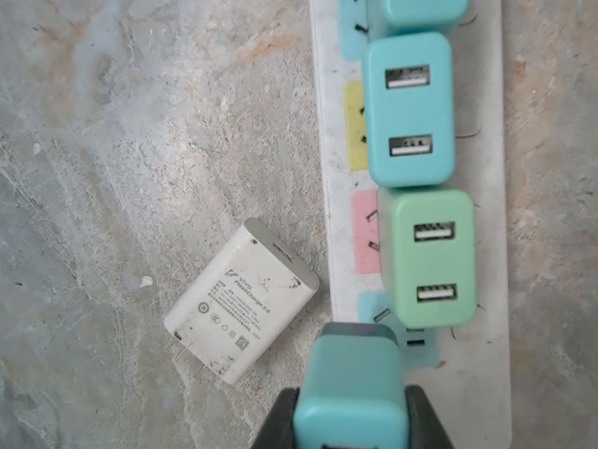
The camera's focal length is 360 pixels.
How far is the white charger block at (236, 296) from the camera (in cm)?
16.5
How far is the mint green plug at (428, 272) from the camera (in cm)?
11.1
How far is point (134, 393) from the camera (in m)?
0.20
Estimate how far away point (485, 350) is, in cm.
17.4
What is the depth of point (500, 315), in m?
0.17
